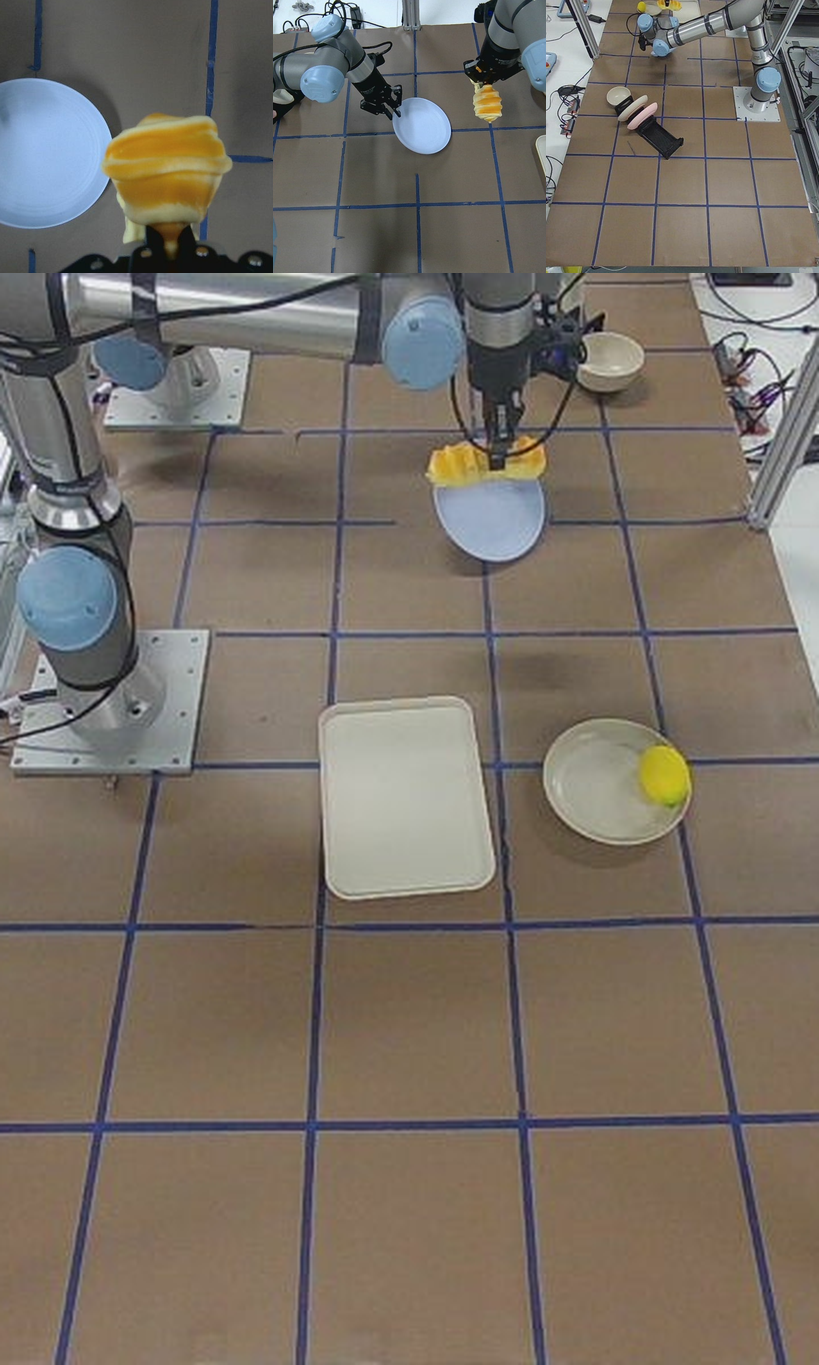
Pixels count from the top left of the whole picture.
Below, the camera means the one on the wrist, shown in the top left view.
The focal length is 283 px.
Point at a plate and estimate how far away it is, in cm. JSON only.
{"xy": [28, 154], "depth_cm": 40.1}
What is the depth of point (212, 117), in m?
0.399
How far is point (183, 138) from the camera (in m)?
0.132
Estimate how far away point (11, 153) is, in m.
0.401
